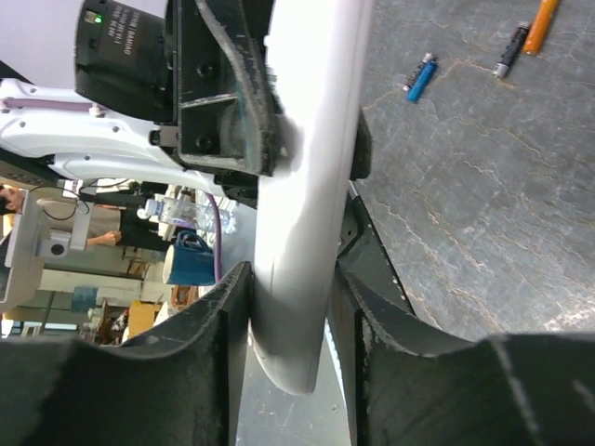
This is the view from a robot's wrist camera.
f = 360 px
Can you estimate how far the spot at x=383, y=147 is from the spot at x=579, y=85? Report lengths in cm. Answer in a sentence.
The distance from the spot at x=579, y=85 to the spot at x=383, y=147 is 19.4 centimetres.
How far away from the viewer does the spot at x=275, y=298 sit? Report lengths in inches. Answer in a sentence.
The spot at x=275, y=298 appears at a camera distance of 4.6 inches.
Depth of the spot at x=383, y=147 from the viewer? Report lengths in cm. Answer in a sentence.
The estimated depth of the spot at x=383, y=147 from the camera is 41.6 centimetres.
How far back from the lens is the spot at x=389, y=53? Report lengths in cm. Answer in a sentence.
Along the camera's viewing axis, the spot at x=389, y=53 is 44.3 centimetres out.
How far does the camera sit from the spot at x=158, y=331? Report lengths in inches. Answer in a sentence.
The distance between the lens and the spot at x=158, y=331 is 3.1 inches.
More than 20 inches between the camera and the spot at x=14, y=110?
No
